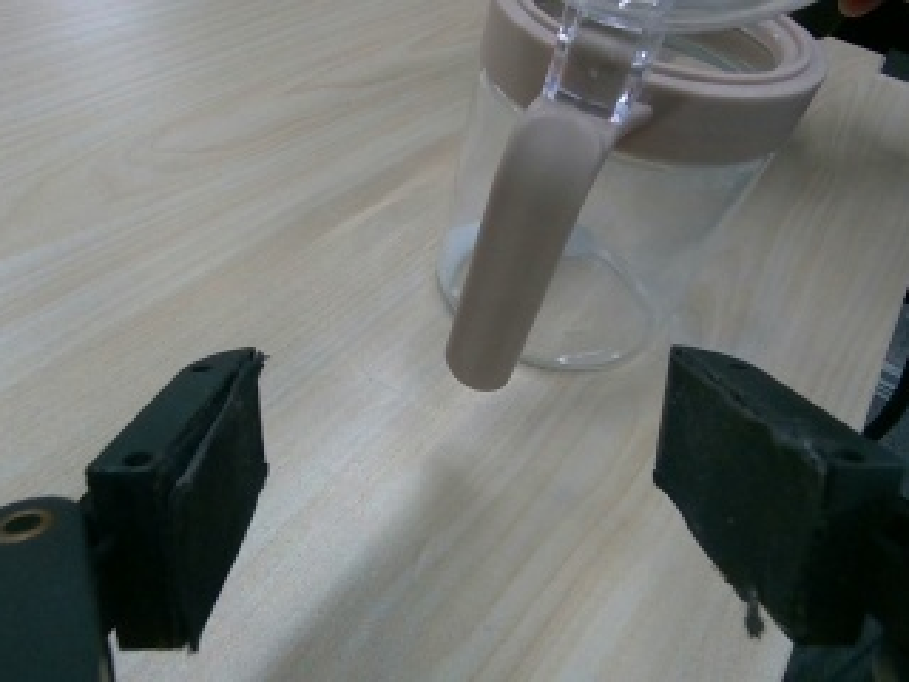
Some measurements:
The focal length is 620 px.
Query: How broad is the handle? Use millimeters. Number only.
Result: 17
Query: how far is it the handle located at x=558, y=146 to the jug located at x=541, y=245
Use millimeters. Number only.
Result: 19
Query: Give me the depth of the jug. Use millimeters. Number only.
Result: 122
